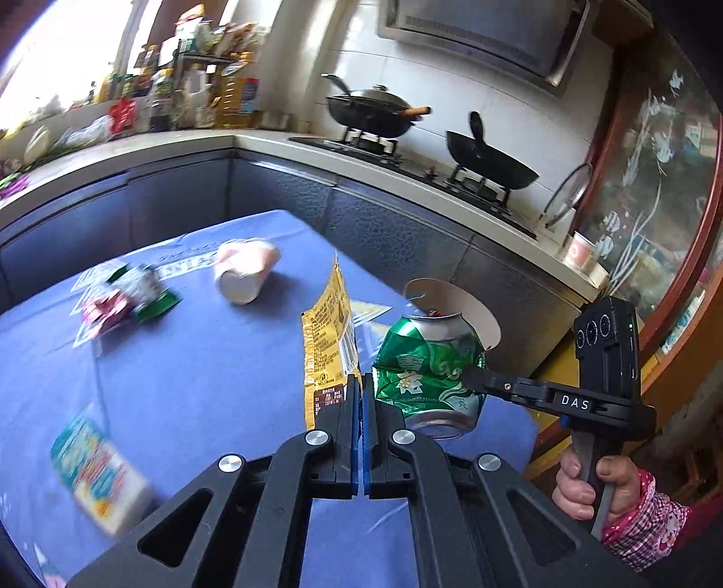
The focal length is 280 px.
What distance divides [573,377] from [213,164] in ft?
3.921

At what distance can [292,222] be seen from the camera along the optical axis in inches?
19.60

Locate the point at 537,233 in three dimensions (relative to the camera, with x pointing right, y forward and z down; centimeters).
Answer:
(55.6, 69.7, -24.0)

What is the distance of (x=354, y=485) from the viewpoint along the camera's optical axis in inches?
2.67

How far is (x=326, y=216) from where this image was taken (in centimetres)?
72.7

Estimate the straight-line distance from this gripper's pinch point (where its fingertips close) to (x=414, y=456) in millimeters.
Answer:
62

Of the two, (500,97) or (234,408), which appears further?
(500,97)

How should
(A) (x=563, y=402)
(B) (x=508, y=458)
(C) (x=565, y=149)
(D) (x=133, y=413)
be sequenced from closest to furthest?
(A) (x=563, y=402)
(D) (x=133, y=413)
(B) (x=508, y=458)
(C) (x=565, y=149)

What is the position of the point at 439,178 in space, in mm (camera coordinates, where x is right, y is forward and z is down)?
(258, 768, -415)

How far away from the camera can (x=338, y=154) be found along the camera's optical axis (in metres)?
0.664

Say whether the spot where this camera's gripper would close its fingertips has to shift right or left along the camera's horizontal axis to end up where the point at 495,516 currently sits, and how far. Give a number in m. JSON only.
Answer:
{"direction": "right", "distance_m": 0.033}

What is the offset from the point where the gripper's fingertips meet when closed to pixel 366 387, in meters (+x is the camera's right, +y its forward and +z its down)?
(0.004, -0.018, -0.003)

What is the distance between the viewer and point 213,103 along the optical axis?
736 millimetres

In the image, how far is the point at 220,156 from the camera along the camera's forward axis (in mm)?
682

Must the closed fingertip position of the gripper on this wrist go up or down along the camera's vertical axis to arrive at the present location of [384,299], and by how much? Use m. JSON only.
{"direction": "up", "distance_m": 0.052}

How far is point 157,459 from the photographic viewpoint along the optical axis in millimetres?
162

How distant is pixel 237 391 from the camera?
238mm

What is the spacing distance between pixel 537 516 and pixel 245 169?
3.107 feet

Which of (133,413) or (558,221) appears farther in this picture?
(558,221)

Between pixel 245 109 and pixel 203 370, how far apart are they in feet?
3.404

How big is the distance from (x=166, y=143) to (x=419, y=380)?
30.31 inches

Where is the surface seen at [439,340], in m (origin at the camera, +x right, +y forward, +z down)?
(0.063, 0.204, 0.022)

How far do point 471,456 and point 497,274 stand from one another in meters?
0.498

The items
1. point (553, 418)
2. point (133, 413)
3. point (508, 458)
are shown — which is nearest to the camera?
point (133, 413)

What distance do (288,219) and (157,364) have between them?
0.369m

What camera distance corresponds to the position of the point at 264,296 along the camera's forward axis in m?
0.342

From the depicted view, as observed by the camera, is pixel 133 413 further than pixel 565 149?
No
